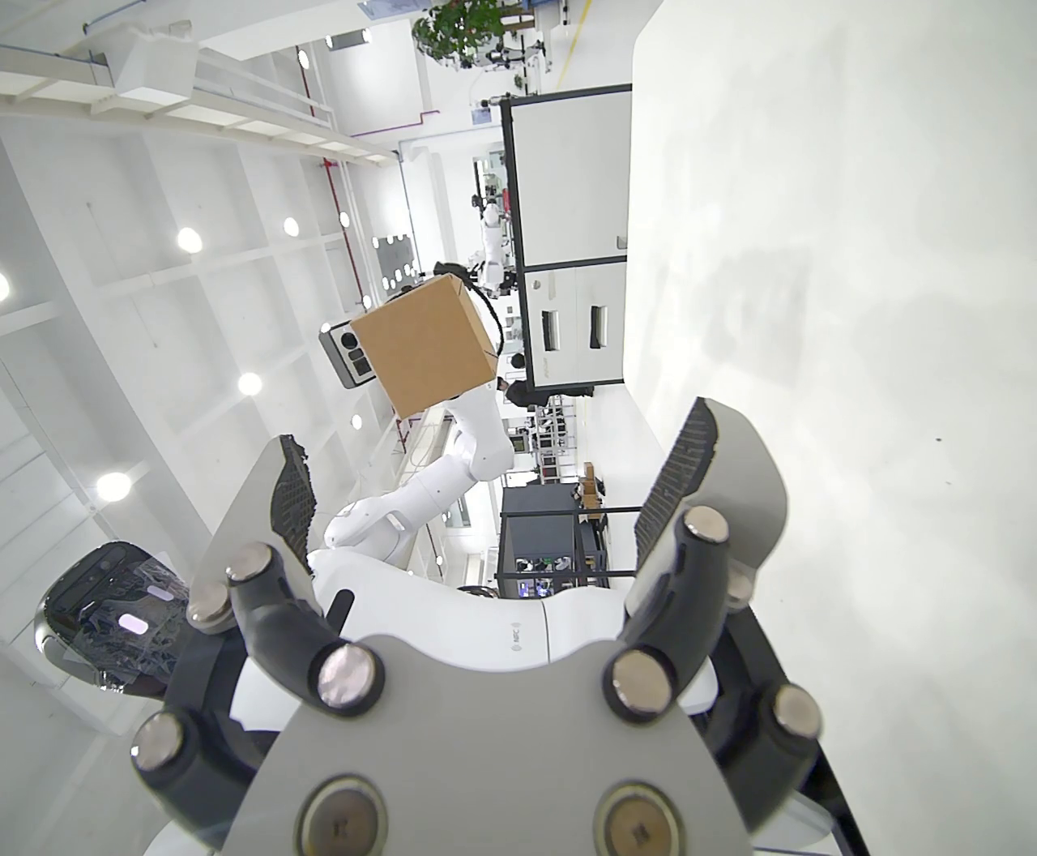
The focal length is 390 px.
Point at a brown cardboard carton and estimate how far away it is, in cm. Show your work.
Location: (424, 354)
Edges: (402, 295), (453, 397)
Span in pixels = √((453 − 402)² + (397 − 295)²) = 114 px
Actual span ≈ 8.0 cm
Distance from the camera = focal length × actual span ÷ span in pixels = 390 × 8.0 ÷ 114 = 27.4 cm
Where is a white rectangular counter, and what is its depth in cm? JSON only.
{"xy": [851, 324], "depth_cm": 22.5}
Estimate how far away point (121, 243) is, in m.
3.090
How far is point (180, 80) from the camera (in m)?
2.691
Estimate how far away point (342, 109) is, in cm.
584.0
